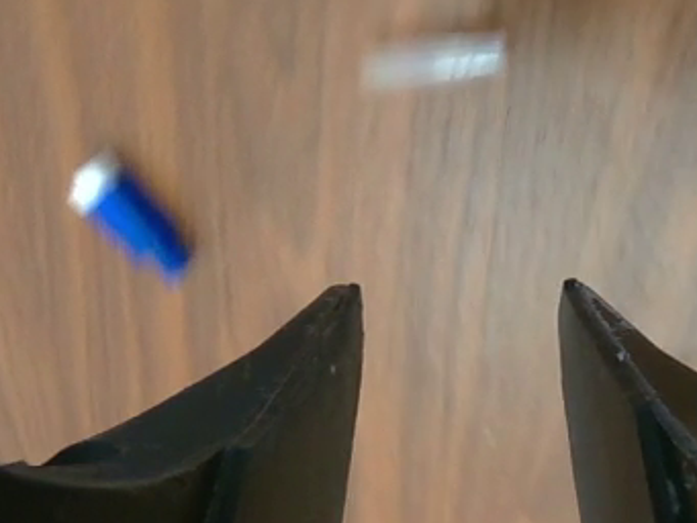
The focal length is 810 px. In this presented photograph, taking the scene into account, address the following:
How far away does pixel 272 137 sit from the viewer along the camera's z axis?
0.218 metres

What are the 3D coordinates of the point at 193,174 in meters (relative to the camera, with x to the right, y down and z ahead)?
(-0.043, -0.025, 0.237)

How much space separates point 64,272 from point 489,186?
15.6 cm

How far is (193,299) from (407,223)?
85 millimetres

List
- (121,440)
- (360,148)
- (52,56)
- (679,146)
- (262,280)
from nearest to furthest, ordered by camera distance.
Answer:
(121,440), (679,146), (360,148), (52,56), (262,280)

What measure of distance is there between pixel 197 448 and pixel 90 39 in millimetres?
170

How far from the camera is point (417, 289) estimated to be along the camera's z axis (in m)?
0.230

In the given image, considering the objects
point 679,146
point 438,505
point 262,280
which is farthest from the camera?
point 438,505

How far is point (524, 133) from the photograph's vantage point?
0.189m

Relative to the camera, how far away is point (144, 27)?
0.213 meters

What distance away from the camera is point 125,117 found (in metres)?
0.234

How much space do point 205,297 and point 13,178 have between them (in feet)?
0.230

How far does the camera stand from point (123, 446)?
8.3cm

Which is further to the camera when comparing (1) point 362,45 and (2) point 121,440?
(1) point 362,45

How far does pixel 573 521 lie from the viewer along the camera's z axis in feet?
0.864

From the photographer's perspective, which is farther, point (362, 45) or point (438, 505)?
point (438, 505)

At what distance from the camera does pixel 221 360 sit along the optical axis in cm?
28.1

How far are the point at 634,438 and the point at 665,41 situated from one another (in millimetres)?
109

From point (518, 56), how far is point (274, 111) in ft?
0.222

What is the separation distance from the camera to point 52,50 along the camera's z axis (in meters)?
0.230

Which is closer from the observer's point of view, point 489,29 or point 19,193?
point 489,29

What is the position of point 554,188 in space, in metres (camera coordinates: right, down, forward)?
(0.051, -0.018, 0.194)

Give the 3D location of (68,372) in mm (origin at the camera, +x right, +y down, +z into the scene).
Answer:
(-103, 41, 320)
